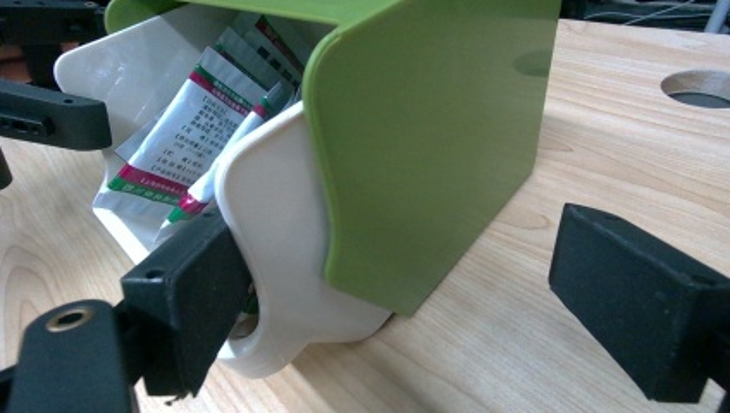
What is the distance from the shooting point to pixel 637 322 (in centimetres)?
7.0

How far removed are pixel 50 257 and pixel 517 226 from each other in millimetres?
294

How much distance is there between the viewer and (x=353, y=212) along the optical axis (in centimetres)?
10.5

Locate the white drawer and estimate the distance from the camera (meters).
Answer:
(278, 258), 0.089 meters

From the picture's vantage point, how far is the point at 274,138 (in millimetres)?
75

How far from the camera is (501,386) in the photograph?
0.14 metres

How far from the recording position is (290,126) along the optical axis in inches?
2.97

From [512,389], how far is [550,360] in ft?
0.07

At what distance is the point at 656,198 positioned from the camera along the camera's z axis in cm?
19.0

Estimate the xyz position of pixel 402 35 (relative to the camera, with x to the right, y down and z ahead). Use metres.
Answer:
(0.009, -0.042, 0.092)

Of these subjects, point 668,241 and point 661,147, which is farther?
point 661,147

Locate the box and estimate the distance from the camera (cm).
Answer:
(439, 145), 12.6 cm

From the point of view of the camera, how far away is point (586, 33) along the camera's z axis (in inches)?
13.00

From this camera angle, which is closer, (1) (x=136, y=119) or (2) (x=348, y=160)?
(2) (x=348, y=160)

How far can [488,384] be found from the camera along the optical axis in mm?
144

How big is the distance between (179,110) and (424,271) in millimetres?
126

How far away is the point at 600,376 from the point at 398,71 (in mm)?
133

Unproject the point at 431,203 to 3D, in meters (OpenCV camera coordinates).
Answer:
(0.025, -0.001, 0.138)

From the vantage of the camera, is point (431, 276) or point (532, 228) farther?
point (532, 228)
